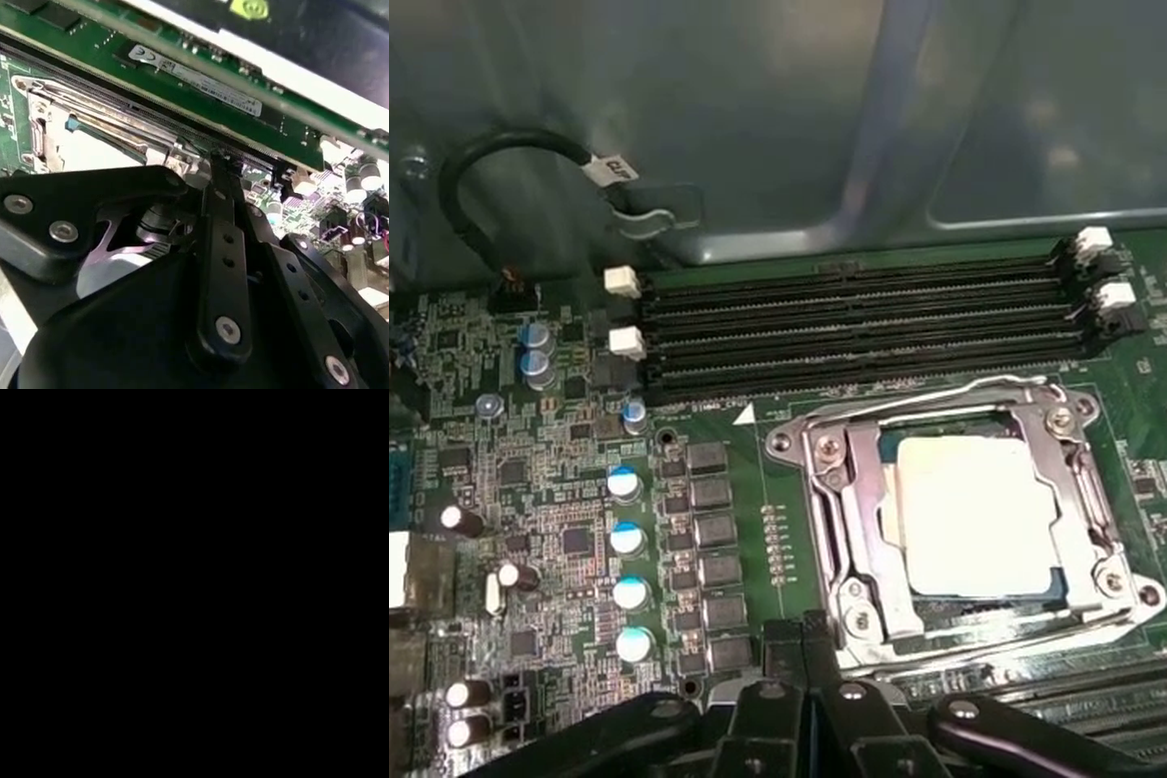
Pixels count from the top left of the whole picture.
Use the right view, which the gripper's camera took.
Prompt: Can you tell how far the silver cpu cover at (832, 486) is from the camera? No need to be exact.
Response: About 7 inches from the camera.

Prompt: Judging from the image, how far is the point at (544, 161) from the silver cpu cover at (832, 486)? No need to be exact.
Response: It comes to 4 inches.

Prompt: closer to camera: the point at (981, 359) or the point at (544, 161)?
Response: The point at (544, 161) is nearer.

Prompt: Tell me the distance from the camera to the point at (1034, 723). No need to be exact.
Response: Roughly 4 inches from the viewpoint.

